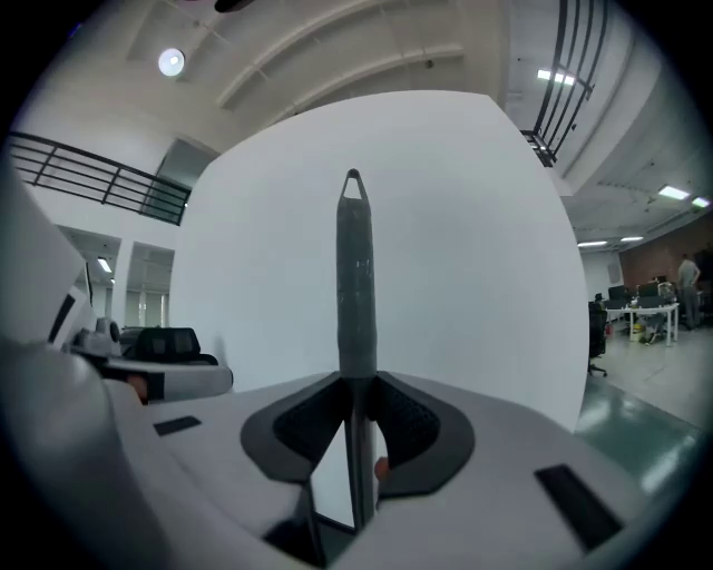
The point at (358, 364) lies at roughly 13.6 cm from the camera.
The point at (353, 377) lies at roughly 13.6 cm from the camera.
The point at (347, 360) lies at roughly 13.7 cm from the camera.
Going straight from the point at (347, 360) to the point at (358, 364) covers 1.0 cm.
